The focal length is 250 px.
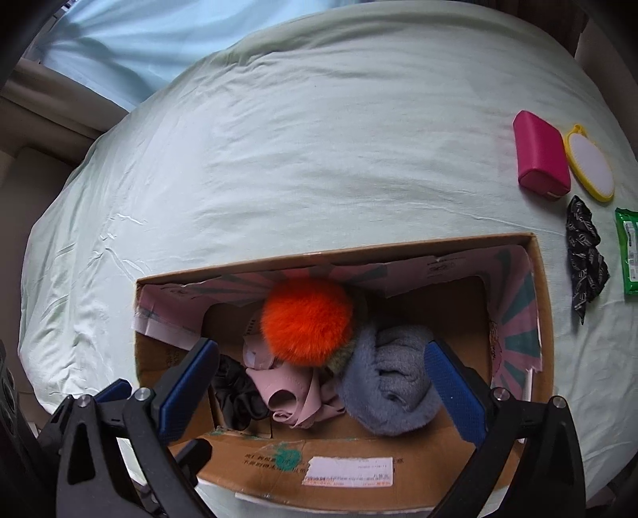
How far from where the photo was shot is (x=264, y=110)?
303 mm

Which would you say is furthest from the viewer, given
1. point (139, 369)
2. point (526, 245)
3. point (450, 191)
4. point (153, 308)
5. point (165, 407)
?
point (450, 191)

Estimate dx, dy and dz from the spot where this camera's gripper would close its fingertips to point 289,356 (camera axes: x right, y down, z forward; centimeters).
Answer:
(-2.2, 2.3, 3.6)

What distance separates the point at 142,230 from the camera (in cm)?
33.7

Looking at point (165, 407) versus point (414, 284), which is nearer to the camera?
point (165, 407)

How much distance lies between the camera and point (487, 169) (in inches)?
7.91

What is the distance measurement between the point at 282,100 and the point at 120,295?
429 mm

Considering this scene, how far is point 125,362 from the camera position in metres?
0.306

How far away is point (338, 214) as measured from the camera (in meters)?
0.241

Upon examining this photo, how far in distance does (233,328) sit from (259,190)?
16.1 cm

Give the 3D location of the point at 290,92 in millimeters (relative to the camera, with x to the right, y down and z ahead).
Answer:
(-43, -271, 297)

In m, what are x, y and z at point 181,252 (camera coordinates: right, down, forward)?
(-0.187, -0.026, 0.296)

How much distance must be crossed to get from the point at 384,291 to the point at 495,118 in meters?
0.268

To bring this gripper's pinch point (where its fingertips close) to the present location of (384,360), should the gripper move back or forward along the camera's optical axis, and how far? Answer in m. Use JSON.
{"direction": "forward", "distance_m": 0.025}

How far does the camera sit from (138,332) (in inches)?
6.74

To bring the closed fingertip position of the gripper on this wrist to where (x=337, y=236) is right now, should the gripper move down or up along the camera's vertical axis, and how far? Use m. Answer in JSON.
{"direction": "up", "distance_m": 0.071}

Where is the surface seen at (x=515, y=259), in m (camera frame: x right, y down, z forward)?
(0.128, -0.008, 0.122)

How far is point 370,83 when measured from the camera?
26.1 centimetres

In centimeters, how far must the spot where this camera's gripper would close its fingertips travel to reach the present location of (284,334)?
4.2

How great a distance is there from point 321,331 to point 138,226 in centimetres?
39.1

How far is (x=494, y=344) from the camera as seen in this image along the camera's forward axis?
0.163 m

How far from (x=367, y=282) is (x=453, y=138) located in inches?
7.94

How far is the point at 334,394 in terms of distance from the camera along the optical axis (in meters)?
0.195

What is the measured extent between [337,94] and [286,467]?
1.385ft

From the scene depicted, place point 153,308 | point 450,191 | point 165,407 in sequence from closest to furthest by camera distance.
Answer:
point 165,407 < point 153,308 < point 450,191

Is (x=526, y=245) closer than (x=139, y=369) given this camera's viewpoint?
Yes

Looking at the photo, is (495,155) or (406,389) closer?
(406,389)
